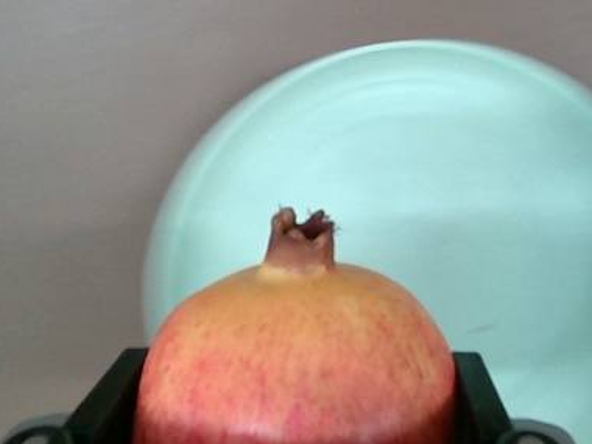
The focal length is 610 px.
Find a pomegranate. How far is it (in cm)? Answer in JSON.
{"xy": [296, 390], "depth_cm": 11.1}
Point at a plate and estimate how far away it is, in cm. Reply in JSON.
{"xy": [475, 179], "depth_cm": 27.6}
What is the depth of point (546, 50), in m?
0.271
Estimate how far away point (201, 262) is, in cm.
27.2
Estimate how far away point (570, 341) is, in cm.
28.3
